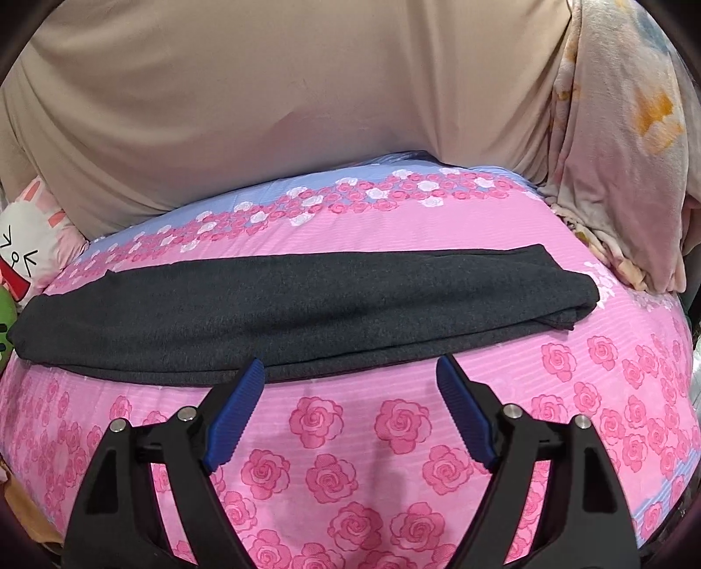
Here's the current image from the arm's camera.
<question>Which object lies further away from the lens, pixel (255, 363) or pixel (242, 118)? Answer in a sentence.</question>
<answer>I think pixel (242, 118).</answer>
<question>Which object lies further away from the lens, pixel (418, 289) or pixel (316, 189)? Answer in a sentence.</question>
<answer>I think pixel (316, 189).</answer>
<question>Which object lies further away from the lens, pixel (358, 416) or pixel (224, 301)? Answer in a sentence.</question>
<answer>I think pixel (224, 301).</answer>
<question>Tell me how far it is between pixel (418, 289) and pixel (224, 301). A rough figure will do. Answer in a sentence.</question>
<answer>They're about 0.18 m apart.</answer>
